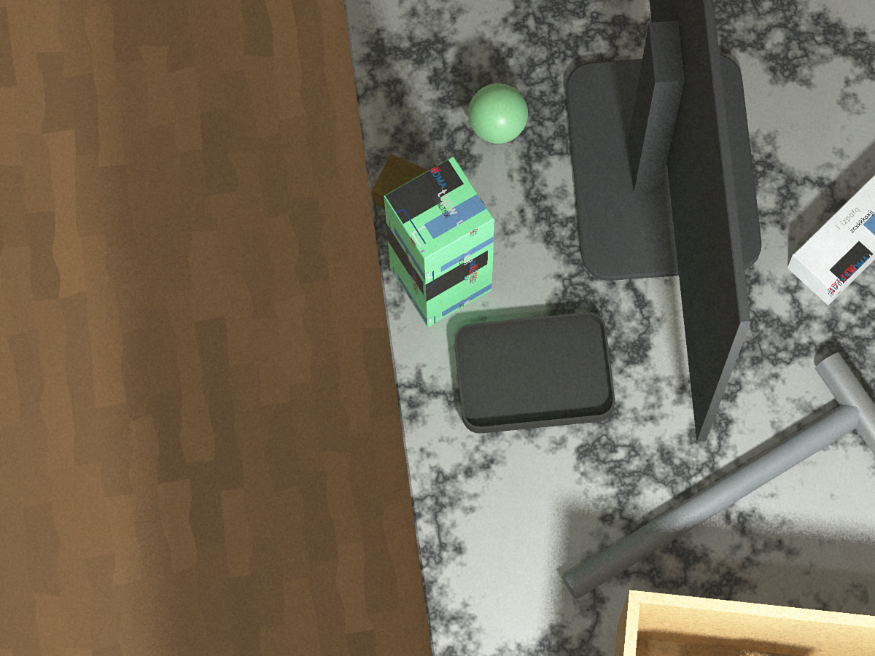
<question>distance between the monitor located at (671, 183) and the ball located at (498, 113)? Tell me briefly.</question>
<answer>Close to 0.18 m.</answer>
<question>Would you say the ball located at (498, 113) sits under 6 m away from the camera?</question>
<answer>yes</answer>
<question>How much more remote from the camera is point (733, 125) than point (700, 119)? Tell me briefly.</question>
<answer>Approximately 0.35 m.</answer>
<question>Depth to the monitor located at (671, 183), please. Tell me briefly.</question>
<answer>Roughly 2.24 m.</answer>
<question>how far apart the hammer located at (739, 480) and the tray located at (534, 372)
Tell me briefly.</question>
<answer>Around 0.21 m, point to point.</answer>
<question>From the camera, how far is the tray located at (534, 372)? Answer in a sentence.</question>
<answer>It's roughly 2.28 m from the lens.</answer>
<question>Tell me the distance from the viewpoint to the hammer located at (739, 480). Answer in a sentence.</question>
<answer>The depth is 2.23 m.</answer>
